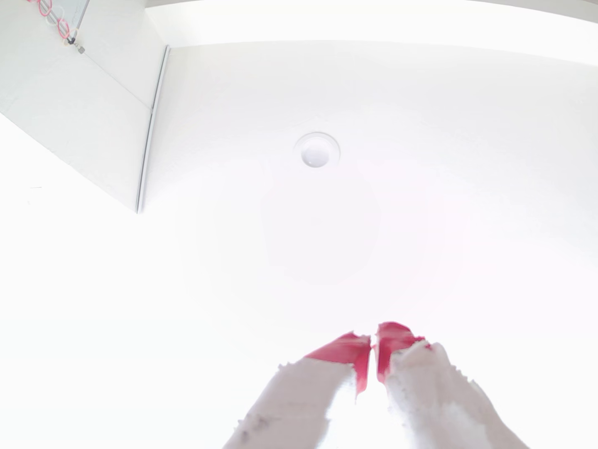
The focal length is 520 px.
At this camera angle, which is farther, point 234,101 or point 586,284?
point 234,101

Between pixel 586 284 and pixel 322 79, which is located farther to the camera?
pixel 322 79

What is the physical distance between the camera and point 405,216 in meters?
0.866

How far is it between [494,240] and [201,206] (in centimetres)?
52.4

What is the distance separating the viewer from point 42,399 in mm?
874

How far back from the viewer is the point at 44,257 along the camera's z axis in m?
0.944

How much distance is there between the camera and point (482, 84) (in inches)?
35.87

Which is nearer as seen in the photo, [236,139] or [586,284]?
[586,284]

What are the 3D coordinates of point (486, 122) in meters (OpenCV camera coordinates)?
(0.346, -0.194, 0.891)

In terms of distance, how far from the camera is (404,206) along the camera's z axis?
87.1 cm

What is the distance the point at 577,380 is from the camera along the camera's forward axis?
74.9cm

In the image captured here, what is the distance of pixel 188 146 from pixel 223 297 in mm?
299

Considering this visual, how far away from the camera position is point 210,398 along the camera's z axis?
2.736ft

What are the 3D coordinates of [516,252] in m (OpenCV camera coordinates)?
(0.375, 0.048, 0.823)

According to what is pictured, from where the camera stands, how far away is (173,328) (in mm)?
875

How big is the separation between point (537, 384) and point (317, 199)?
0.509 m

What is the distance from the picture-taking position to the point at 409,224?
2.828 ft

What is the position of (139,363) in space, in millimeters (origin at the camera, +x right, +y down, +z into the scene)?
(-296, 253, 868)

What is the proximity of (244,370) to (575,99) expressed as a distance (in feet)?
2.708

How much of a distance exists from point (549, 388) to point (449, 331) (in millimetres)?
218

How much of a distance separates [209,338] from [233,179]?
288 mm
